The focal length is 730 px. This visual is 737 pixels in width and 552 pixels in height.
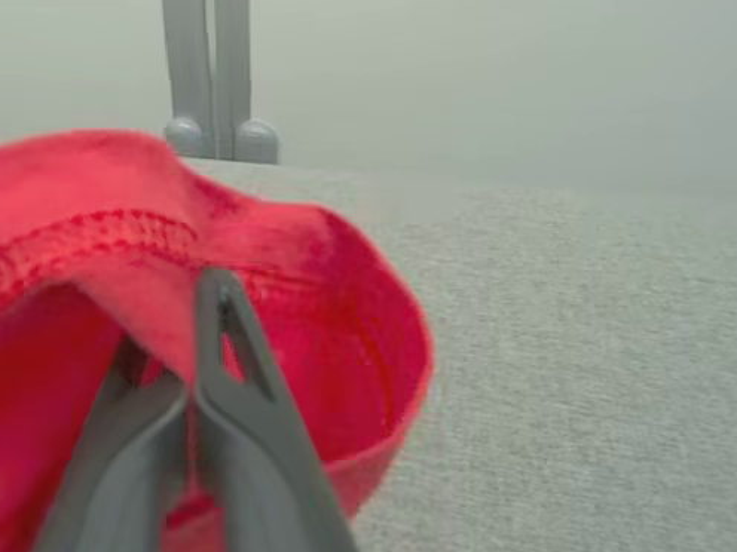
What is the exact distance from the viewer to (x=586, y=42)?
0.618m

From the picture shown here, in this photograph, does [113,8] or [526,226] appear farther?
[113,8]

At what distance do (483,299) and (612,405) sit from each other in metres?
0.060

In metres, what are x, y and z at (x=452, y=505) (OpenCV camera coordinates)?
(0.022, 0.064, 0.224)

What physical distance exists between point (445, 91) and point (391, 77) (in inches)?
1.79

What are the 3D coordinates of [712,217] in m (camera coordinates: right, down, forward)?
(0.147, -0.027, 0.373)

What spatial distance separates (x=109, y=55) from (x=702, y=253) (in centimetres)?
50.7

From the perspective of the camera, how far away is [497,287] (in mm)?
307

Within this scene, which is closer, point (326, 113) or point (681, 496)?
point (681, 496)

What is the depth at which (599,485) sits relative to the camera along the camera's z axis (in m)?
0.237

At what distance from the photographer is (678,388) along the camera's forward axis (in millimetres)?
272

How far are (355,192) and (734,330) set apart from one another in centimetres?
15.8

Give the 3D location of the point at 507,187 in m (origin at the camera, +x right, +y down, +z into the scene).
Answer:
(0.064, -0.043, 0.381)

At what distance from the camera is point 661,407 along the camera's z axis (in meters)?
0.265

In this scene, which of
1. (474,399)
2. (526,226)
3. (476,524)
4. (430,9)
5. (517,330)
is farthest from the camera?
(430,9)

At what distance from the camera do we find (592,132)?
0.666m

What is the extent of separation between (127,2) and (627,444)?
1.769ft

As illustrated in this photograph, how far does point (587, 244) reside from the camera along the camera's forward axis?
34.0 centimetres

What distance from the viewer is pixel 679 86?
638 mm

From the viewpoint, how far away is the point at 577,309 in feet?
0.987

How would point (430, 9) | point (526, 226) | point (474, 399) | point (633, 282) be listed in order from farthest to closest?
point (430, 9) → point (526, 226) → point (633, 282) → point (474, 399)

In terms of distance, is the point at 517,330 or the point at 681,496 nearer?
the point at 681,496

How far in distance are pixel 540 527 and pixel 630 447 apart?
0.045 metres
